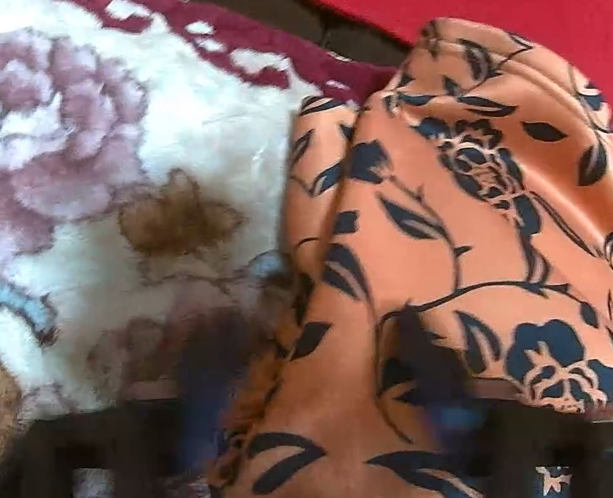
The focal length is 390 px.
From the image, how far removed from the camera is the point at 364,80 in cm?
26.0

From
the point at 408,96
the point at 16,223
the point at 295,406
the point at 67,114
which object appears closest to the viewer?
the point at 295,406

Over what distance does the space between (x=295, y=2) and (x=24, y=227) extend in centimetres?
26.4

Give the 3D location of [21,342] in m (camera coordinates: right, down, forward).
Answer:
(-0.107, 0.038, 0.114)

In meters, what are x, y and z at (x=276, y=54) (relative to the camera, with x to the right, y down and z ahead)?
(-0.021, -0.131, 0.240)

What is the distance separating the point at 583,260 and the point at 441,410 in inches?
6.09

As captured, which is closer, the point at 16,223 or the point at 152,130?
the point at 16,223

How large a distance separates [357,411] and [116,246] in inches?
4.43

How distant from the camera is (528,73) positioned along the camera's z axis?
0.16 metres

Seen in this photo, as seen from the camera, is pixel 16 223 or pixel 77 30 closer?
pixel 16 223

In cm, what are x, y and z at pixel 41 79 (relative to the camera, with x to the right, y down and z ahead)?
(-14.1, -8.5, 15.4)

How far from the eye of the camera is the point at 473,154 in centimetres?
18.5

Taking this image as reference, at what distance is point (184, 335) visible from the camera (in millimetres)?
145

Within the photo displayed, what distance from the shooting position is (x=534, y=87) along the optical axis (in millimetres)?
158

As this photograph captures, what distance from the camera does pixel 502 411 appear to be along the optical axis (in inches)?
2.81

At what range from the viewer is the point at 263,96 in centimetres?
21.3

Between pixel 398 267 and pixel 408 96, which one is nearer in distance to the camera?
pixel 398 267

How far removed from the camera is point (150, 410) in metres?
0.07

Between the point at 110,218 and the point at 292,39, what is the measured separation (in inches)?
7.82

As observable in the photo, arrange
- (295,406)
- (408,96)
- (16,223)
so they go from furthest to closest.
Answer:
(408,96) > (16,223) > (295,406)

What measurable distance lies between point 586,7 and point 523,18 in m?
0.09

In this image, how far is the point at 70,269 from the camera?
5.30 inches

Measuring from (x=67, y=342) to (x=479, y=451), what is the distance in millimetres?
138
